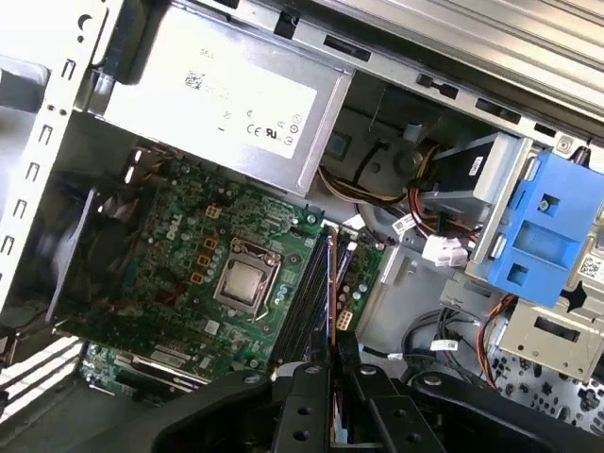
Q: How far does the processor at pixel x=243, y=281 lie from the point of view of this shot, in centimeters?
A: Approximately 36.7 centimeters
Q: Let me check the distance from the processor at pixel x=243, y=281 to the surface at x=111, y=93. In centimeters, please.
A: Approximately 20.6 centimeters
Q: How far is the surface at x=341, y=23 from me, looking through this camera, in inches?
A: Approximately 7.9 inches
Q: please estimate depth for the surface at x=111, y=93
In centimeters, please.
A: Approximately 21.7 centimeters
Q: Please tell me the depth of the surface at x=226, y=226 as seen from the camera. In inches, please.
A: Approximately 14.5 inches
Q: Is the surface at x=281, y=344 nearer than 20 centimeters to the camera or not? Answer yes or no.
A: No
